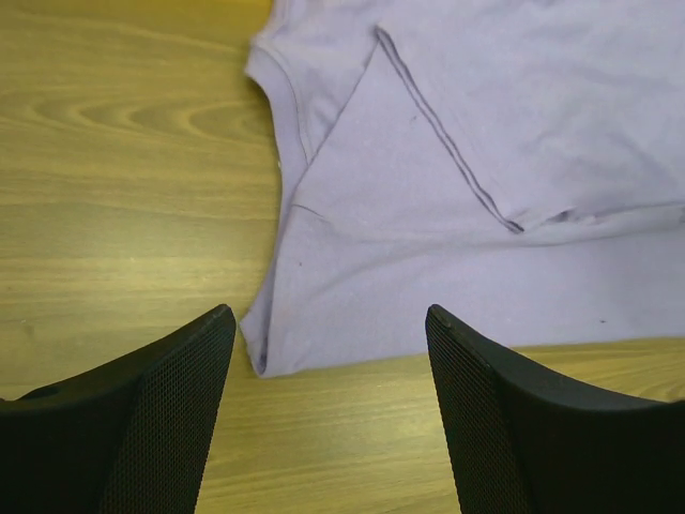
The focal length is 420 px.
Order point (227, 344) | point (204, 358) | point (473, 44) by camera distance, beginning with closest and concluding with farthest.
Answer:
point (204, 358), point (227, 344), point (473, 44)

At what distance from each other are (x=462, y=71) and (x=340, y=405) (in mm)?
269

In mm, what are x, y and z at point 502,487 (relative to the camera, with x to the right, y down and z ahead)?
(30, 44, 80)

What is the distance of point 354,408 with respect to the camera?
0.28 meters

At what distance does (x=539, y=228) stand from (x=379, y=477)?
22.2 centimetres

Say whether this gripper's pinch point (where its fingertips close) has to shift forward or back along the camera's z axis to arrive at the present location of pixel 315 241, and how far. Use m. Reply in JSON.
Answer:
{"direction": "forward", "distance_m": 0.130}

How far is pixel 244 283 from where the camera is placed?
0.27 m

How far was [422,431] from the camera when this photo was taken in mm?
293

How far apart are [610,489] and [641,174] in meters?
0.41

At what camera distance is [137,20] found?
26.8cm

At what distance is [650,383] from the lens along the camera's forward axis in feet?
1.16

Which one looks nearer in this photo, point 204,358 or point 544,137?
point 204,358

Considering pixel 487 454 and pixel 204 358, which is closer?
pixel 487 454

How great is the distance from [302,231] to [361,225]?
0.04 m

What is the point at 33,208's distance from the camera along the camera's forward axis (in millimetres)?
241

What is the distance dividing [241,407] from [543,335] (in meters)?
0.23

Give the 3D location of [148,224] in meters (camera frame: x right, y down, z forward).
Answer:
(-0.122, -0.023, 0.258)

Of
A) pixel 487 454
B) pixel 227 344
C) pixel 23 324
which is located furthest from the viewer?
pixel 23 324

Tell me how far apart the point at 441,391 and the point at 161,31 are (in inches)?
11.08

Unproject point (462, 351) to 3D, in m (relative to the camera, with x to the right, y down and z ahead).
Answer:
(0.030, 0.023, 0.106)

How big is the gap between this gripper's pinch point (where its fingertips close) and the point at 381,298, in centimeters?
14.8

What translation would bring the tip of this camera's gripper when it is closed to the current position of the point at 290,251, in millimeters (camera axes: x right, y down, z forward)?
(-29, -26, 125)

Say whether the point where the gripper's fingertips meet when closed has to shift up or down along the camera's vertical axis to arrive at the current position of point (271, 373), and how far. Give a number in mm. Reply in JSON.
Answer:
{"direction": "down", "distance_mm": 50}

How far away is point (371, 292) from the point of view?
11.46 inches

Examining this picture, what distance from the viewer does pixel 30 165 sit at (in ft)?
0.80

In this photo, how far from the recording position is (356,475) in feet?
0.91

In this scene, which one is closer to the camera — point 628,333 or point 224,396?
point 224,396
